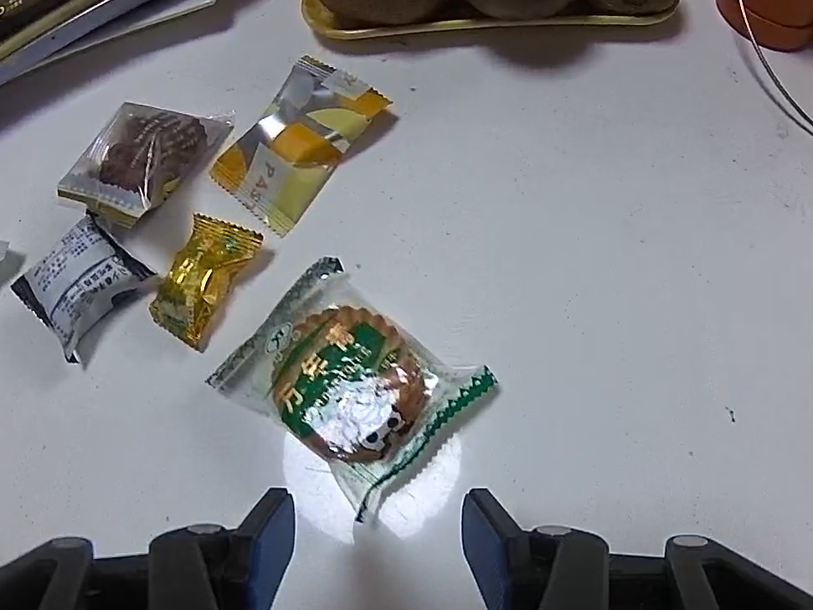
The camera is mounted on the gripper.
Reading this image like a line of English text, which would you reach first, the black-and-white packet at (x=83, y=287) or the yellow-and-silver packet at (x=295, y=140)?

the black-and-white packet

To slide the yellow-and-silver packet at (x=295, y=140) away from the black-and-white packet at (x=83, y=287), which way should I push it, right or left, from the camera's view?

right

